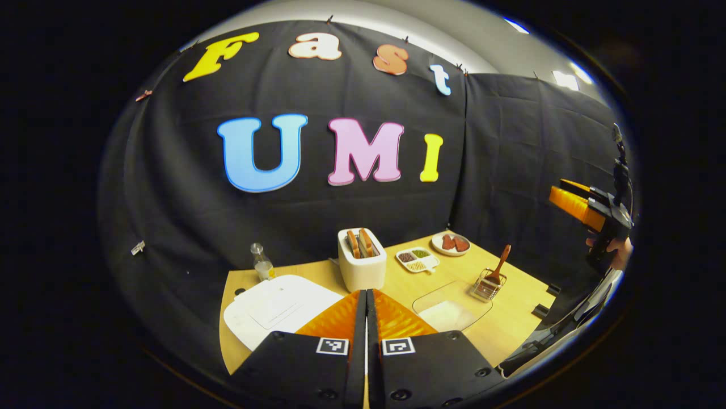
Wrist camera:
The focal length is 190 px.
**Say the depth of the holder at (486, 286).
A. 10.7 inches
B. 18.1 inches
C. 6.3 inches
D. 3.7 inches**
B. 18.1 inches

**How far off is the spot at (483, 115) from whoever took this picture?
A. 33.3 inches
B. 15.3 inches**
A. 33.3 inches

**Would you say the spot at (362, 248) is behind the spot at (414, 94), depth-wise, from the camera's view?
A. Yes
B. No**
B. No

**At what distance from the camera does the spot at (260, 157) appear?
A. 13.3 inches
B. 33.9 inches
C. 21.2 inches**
C. 21.2 inches

**Compare the spot at (358, 161) with the spot at (454, 121): which one is closer to the camera?
A. the spot at (454, 121)
B. the spot at (358, 161)**
B. the spot at (358, 161)

**how far away is the spot at (435, 111) from the camera in this shot
A. 73.0 inches
B. 48.2 inches
C. 31.9 inches
D. 21.1 inches**
C. 31.9 inches

**Not the pixel distance, the real one: how far is the holder at (486, 286) from the spot at (454, 121)?
A. 19.7 inches
B. 39.7 inches
C. 9.7 inches**
B. 39.7 inches

